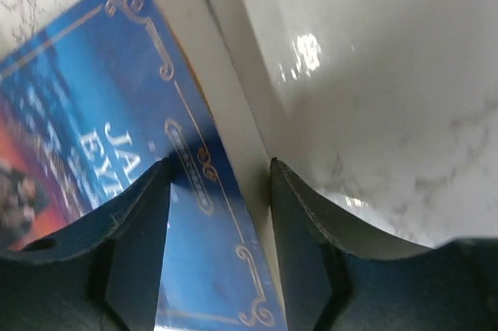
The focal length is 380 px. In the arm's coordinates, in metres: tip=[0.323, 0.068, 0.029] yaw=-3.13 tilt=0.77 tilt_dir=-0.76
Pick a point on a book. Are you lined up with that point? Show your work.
Book: at (54, 131)
Going straight down, the gripper lands at: (218, 170)
Gap right in the image ≈ -0.094 m
Gap up in the image ≈ -0.002 m
Image right, in the arm's axes = (cos(yaw), sin(yaw)) = (cos(-3.13), sin(-3.13)) = (-1.000, -0.012)
Image up, in the arm's axes = (-sin(yaw), cos(yaw)) = (0.012, -1.000)
Move = gap right × image right + gap up × image up = -0.094 × (-1.000, -0.012) + (-0.002) × (0.012, -1.000) = (0.094, 0.003) m
New position = tip + move = (0.323, 0.068) + (0.094, 0.003) = (0.417, 0.071) m
Length of the move = √(0.094² + 0.003²) = 0.094 m
Lined up (within 0.02 m)? 0.094 ≥ 0.02, so no
